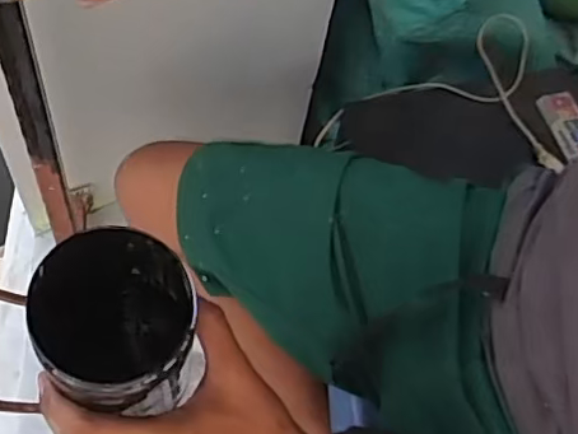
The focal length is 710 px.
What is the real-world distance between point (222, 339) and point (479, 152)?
648mm

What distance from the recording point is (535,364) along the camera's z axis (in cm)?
44.9

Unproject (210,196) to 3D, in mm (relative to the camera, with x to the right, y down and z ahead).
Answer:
(-75, -19, 669)

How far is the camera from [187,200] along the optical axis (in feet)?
2.259

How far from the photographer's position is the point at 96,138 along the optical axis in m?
1.013

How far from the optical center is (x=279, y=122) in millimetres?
1144

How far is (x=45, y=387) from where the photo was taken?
0.382 m

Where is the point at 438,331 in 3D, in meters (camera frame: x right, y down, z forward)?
(0.101, 0.079, 0.515)

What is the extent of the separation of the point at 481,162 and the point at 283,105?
31.3 centimetres

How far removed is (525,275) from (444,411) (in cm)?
11.2

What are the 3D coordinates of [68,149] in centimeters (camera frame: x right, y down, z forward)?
(-32.0, -9.8, 100.1)

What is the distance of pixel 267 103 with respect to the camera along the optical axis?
1110 mm

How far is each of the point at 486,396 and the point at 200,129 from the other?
70.4 centimetres

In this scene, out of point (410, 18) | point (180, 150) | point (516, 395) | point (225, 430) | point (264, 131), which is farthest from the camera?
point (264, 131)

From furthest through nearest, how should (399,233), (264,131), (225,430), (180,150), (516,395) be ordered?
(264,131) → (180,150) → (399,233) → (516,395) → (225,430)

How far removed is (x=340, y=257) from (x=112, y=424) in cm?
27.1

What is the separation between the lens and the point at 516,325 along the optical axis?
46.4cm

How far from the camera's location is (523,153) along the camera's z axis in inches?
38.06

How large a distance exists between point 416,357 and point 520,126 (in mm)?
514

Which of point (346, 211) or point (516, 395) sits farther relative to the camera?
point (346, 211)

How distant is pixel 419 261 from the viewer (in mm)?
592

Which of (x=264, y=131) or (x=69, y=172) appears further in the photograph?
(x=264, y=131)

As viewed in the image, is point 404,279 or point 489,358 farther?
point 404,279
